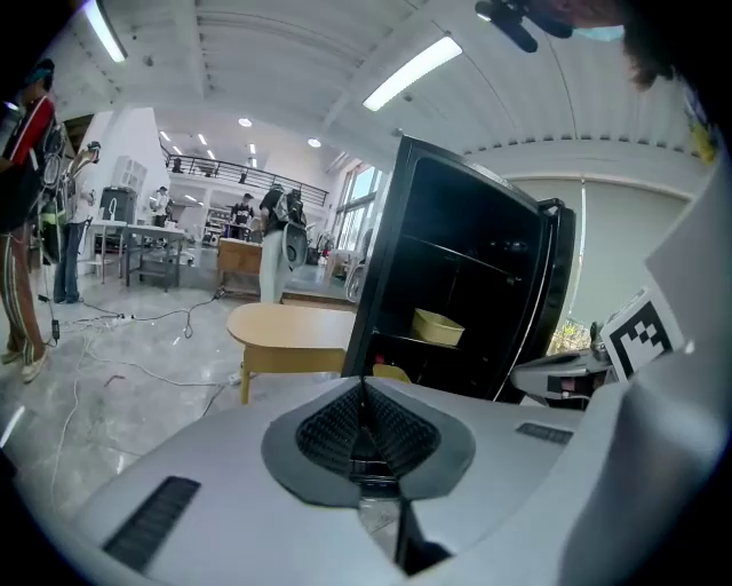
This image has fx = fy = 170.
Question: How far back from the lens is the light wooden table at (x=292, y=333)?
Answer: The camera is 70.5cm from the light wooden table at (x=292, y=333).

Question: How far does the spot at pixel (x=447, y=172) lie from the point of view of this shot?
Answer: 25.6cm.

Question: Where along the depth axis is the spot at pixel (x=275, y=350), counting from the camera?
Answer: Estimated at 57.6cm.

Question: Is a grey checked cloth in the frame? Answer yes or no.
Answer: No.

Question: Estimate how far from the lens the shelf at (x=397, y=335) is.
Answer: Around 37.1cm.

